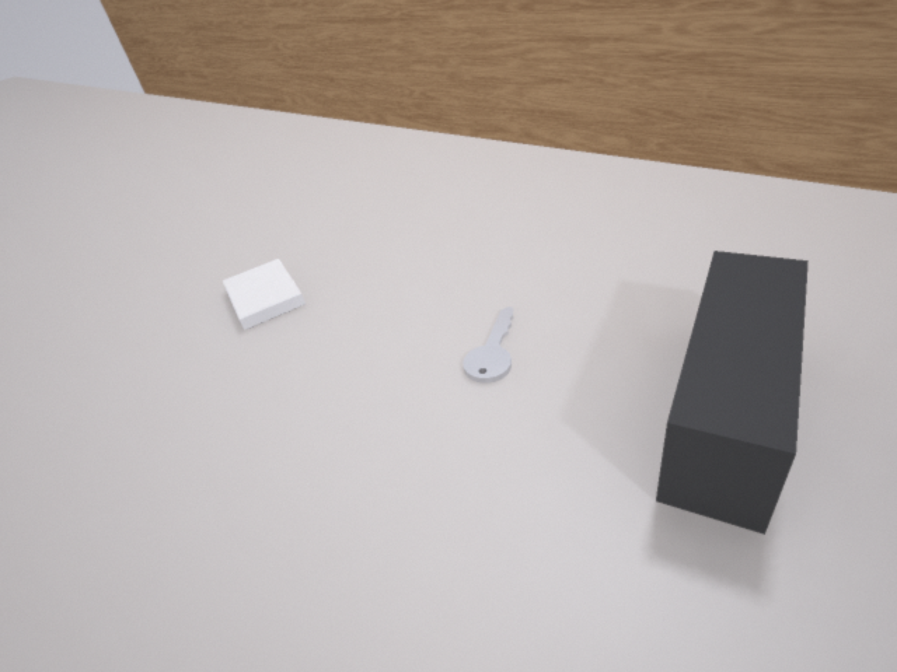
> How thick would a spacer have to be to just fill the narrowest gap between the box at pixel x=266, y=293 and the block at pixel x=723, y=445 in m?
roughly 0.211 metres
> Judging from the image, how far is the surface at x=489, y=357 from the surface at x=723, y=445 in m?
roughly 0.118 metres
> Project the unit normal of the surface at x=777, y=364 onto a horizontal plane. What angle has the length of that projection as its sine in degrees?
roughly 0 degrees
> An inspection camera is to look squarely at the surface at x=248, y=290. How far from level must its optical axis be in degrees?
roughly 90 degrees
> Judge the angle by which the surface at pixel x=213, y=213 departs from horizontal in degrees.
roughly 0 degrees
